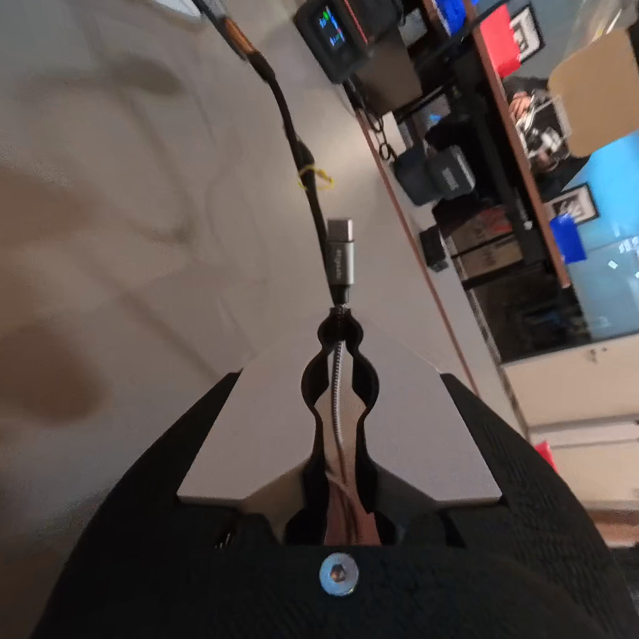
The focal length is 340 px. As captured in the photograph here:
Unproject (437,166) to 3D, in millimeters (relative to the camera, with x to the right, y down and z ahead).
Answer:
(159, -200, 450)

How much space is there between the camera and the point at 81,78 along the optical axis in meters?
0.17

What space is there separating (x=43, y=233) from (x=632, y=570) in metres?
2.28

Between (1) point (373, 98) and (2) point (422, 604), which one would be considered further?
(1) point (373, 98)

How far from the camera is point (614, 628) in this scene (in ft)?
0.14

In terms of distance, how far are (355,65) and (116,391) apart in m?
0.42

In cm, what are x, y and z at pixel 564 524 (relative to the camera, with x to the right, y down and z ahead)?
(4.4, 3.7, 5.5)

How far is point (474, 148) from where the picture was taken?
155.1cm

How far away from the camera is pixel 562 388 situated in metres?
3.61

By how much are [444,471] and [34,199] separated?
0.17 metres

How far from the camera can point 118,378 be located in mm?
138

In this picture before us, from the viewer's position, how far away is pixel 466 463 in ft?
0.22

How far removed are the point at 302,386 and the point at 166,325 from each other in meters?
0.10

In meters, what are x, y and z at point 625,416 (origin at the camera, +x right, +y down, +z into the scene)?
(3.344, 1.061, 3.375)

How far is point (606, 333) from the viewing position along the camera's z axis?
127.54 inches

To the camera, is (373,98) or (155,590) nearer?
(155,590)

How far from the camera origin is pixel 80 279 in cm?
14.0

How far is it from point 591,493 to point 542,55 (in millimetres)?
4728

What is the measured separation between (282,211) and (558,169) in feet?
7.24

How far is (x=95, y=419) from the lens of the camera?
5.02 inches
